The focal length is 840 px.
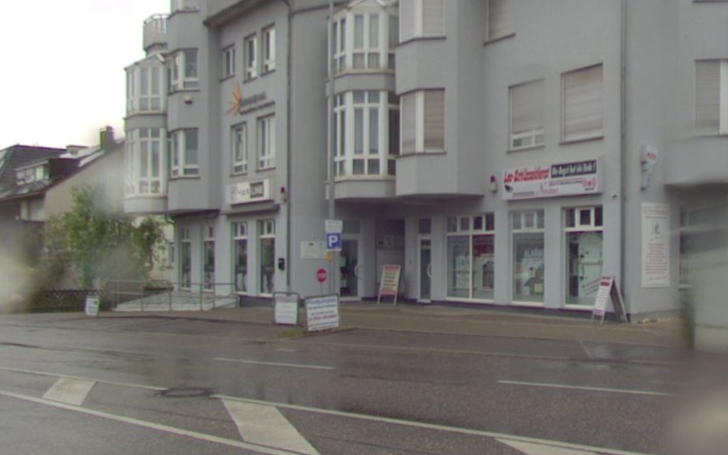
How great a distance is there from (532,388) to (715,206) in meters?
12.0

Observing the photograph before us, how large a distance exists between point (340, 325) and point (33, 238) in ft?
106

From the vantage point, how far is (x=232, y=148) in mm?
29992

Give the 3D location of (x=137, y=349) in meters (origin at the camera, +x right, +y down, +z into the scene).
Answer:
(-4.78, 2.55, 18.55)

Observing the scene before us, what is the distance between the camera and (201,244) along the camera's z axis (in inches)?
1270

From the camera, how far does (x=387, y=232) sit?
27497 mm

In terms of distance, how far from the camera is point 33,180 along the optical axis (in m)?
62.3

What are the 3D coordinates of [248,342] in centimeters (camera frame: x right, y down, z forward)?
(-259, 256, 1958)

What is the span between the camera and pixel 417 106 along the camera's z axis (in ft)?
74.8

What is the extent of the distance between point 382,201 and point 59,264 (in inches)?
1108

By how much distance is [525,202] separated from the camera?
69.3 feet

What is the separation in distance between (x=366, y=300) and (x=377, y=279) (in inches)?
30.4

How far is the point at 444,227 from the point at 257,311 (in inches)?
280

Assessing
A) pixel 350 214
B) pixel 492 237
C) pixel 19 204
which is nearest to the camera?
pixel 492 237

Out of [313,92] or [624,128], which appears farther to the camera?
[313,92]

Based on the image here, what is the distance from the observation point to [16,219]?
218 feet

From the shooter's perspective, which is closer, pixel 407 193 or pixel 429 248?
pixel 407 193

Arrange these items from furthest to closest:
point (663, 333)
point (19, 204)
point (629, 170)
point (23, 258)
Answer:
point (19, 204)
point (23, 258)
point (629, 170)
point (663, 333)

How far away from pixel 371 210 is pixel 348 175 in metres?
2.91

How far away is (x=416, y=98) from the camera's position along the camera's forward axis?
22.8m

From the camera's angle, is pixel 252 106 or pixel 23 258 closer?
pixel 252 106

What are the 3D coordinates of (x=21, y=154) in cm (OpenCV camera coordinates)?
(-2773, -577, 7292)

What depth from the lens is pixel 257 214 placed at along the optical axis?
2724 cm
